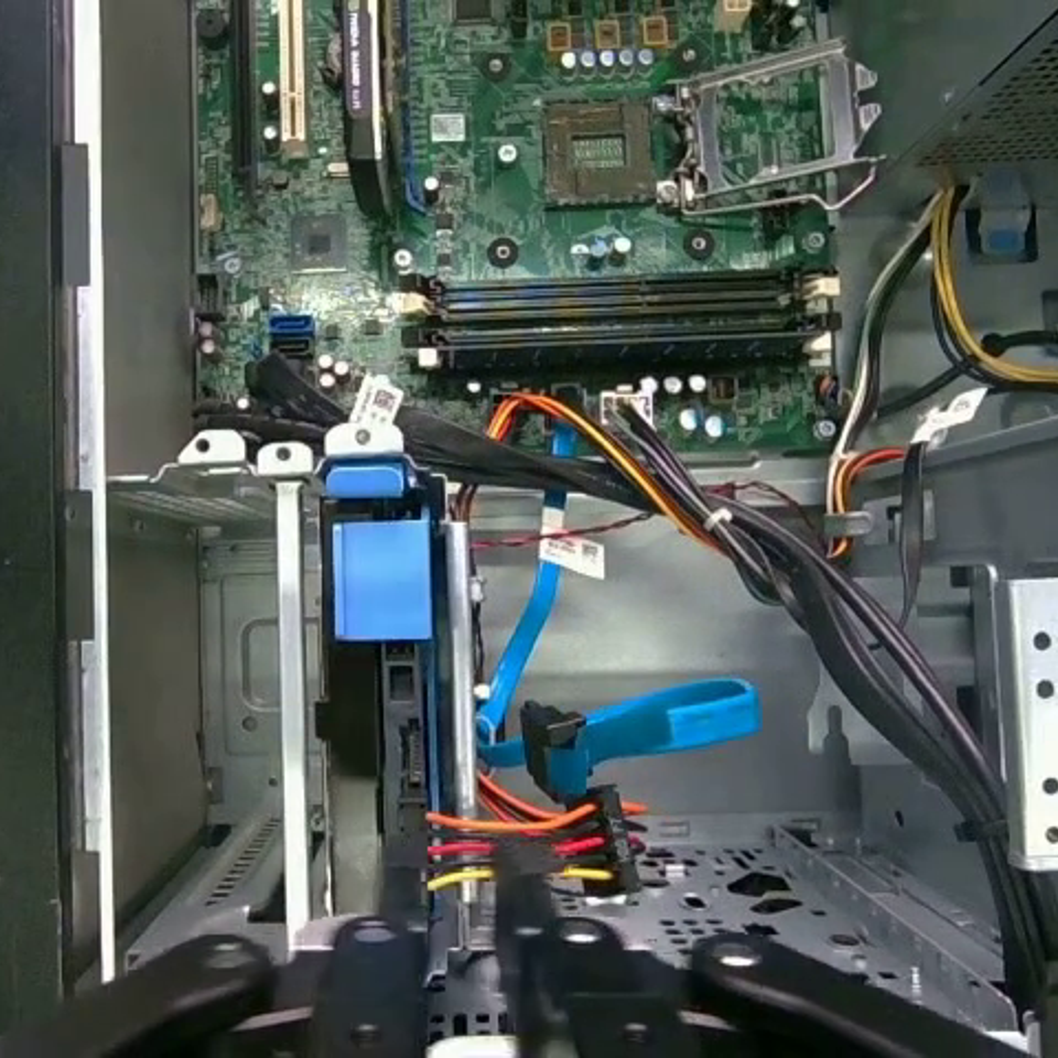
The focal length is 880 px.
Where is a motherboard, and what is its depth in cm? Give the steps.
Position in the image: (450, 208)
Opposite edges: (199, 229), (829, 229)
Size in pixels = 829 - 199 = 630 px
Real size ≈ 24.2 cm
Depth = focal length * real size / size in pixels = 880 * 24.2 / 630 = 33.8 cm
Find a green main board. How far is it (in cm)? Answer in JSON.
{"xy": [477, 87], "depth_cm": 34.0}
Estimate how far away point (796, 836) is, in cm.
33.0
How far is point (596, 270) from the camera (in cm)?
33.4
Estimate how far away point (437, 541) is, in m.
0.20
